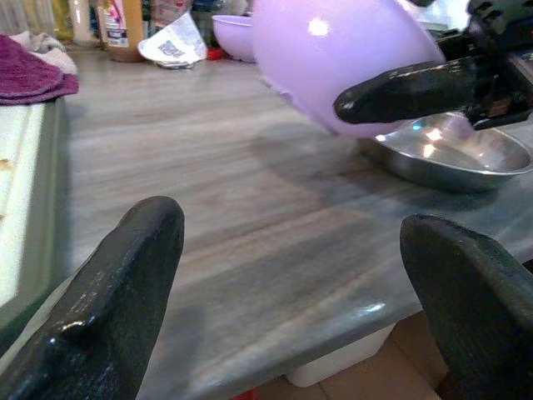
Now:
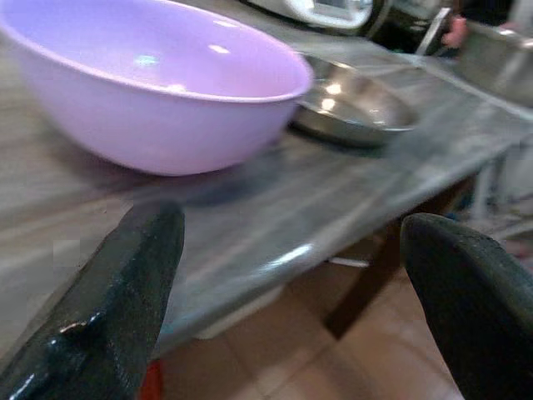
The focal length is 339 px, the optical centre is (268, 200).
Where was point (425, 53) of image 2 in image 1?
out of view
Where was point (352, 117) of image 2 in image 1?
[454, 161]
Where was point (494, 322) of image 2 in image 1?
on the gripper
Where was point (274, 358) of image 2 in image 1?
out of view
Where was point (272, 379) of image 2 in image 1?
out of view
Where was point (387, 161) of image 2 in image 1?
[500, 205]
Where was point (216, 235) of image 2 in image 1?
[332, 274]
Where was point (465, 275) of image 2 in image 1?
on the gripper
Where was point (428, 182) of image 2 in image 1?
out of view
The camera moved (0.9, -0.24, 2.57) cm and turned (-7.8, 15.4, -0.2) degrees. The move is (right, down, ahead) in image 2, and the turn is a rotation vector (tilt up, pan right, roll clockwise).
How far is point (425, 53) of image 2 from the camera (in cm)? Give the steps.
Match in image 1: out of view, so can't triangulate
Estimated depth ≈ 90.2 cm
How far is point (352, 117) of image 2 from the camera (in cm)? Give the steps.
Match in image 1: (454, 161)
Lens distortion: small
Corrected for the turn = (454, 161) rotated by (7.8, -15.4, 0.2) degrees = (351, 120)
Shift in y = 120 - 117 = 3 px, too small to triangulate
Estimated depth ≈ 32.3 cm
